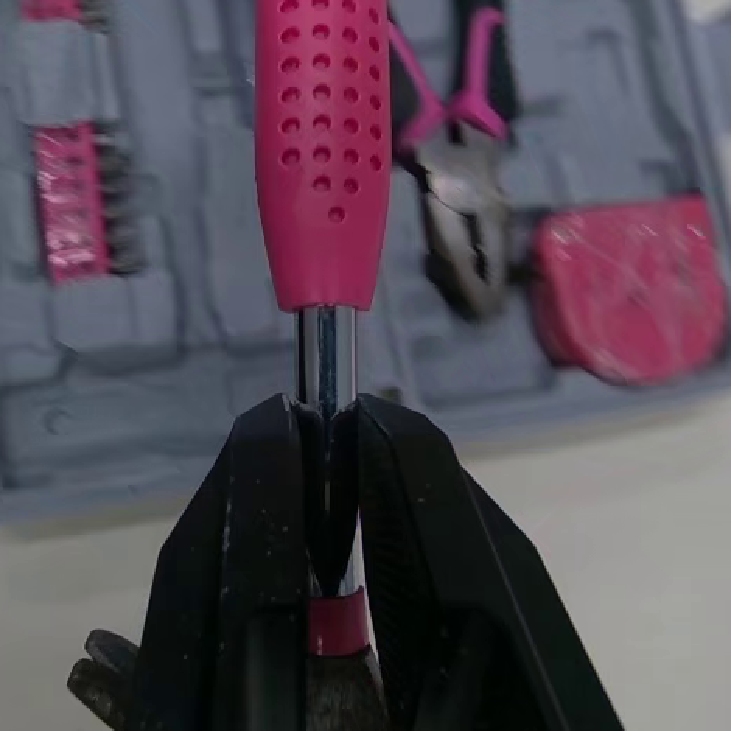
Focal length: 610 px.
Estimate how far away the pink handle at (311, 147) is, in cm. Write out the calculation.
Real size ≈ 2.2 cm
Edges: (257, 149), (389, 146)
Size in pixels = √((389 - 257)² + (149 - 146)²) = 132 px
Depth = focal length · real size / size in pixels = 610 · 2.2 / 132 = 10.2 cm
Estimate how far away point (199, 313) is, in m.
0.177
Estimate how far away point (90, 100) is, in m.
0.178
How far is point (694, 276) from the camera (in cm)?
19.0
